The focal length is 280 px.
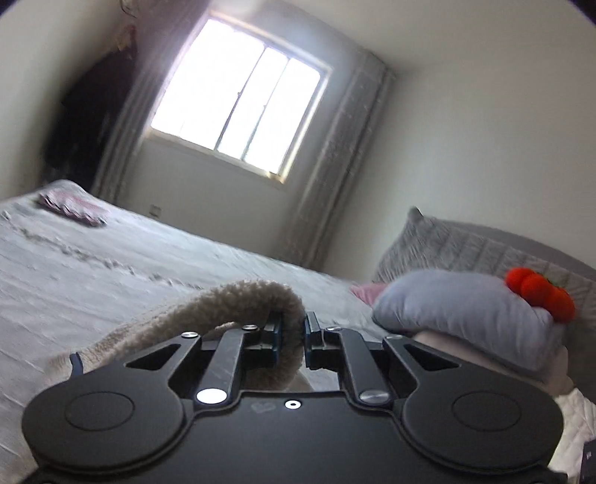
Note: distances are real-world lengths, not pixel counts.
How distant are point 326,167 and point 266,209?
663 mm

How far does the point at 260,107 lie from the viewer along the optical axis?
2.31 metres

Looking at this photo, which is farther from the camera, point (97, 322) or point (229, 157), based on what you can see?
point (229, 157)

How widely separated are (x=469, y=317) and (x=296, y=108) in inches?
93.94

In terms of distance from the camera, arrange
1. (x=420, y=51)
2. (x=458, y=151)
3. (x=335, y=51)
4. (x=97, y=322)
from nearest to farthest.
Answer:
1. (x=97, y=322)
2. (x=458, y=151)
3. (x=420, y=51)
4. (x=335, y=51)

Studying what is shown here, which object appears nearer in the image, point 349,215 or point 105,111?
point 105,111

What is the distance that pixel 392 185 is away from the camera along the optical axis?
2145 mm

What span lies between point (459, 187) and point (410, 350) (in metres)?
1.87

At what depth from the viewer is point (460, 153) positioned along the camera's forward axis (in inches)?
62.25

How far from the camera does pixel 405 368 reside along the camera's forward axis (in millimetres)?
73

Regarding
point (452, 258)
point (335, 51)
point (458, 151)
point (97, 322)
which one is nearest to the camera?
point (97, 322)

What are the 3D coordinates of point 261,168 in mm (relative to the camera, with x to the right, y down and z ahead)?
(-279, -759, 2419)

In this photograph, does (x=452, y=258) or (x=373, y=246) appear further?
(x=373, y=246)

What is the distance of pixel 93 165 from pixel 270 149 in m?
1.58

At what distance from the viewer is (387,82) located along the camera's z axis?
2403 millimetres

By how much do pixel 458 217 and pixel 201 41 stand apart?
258.2 cm

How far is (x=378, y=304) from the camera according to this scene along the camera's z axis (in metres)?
1.12

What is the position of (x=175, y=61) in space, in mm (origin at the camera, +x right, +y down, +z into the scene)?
(-941, -1540, 1688)

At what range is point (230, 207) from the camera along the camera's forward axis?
2.31 metres

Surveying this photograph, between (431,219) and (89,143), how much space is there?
8.099 feet

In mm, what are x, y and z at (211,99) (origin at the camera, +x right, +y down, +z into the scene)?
(-715, -1360, 2116)

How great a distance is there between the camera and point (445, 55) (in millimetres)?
1705

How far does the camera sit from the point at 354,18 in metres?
1.84
